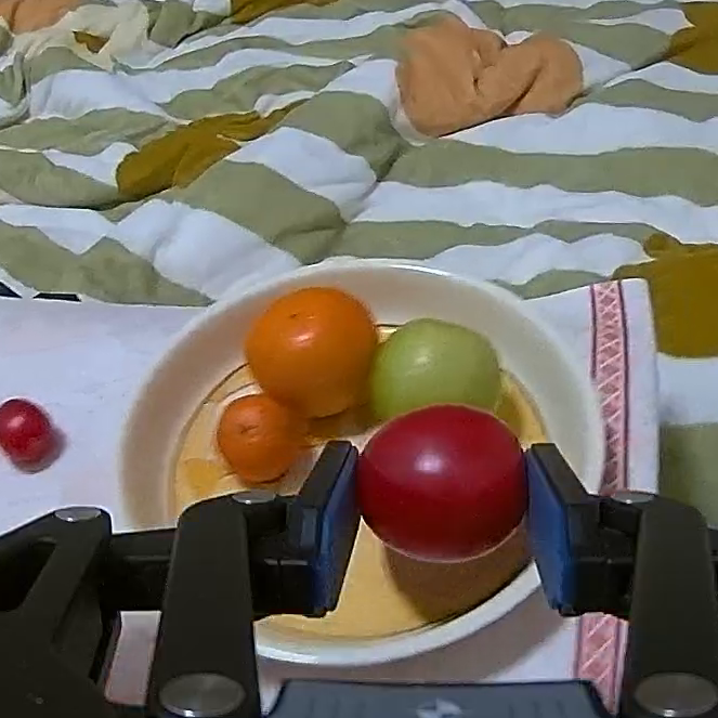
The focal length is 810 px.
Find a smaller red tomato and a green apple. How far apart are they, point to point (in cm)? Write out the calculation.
Smaller red tomato: at (24, 432), depth ~ 34.0 cm
Green apple: at (427, 363), depth ~ 32.2 cm
Gap in the image plane ~ 19.3 cm
Depth gap = 34.0 - 32.2 = 1.8 cm
Total distance = sqrt(gap in the image plane**2 + depth gap**2) = sqrt(19.3**2 + 1.8**2) = 19.4 cm
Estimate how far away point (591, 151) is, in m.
0.833
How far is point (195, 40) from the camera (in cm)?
110.9
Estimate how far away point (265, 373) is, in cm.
33.9
